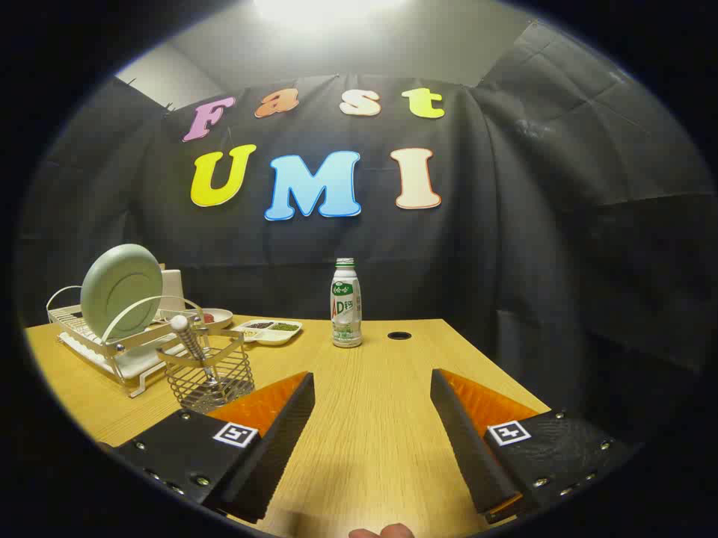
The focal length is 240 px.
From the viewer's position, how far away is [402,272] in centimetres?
82.2

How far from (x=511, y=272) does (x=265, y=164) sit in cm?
100.3

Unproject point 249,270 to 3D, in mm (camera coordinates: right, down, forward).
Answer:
(-396, 1, 825)

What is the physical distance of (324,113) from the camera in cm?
84.2

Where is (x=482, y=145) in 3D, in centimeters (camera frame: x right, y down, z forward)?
(48.1, -58.4, 77.9)

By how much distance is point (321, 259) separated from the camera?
2.725 ft

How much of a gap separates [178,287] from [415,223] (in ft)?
2.757

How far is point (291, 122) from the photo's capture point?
2.752 ft

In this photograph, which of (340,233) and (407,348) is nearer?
(407,348)

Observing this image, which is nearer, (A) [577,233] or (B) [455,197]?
(A) [577,233]

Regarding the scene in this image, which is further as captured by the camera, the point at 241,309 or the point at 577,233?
the point at 241,309

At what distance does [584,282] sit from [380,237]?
68.0cm

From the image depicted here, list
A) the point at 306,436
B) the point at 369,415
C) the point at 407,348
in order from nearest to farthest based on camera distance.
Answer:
the point at 306,436, the point at 369,415, the point at 407,348

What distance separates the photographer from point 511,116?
0.648m

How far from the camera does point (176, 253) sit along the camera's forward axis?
2.666 ft

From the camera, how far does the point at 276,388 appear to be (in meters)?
0.118

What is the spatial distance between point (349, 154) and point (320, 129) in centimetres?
19.7

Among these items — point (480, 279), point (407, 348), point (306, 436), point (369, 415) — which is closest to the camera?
point (306, 436)

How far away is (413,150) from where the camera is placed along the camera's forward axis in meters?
0.827

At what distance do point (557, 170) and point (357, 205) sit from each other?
0.708m

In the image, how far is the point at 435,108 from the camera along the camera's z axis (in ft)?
2.758

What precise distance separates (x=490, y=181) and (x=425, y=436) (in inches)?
36.35

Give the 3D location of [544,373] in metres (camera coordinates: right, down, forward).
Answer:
(0.556, 0.363, 0.518)
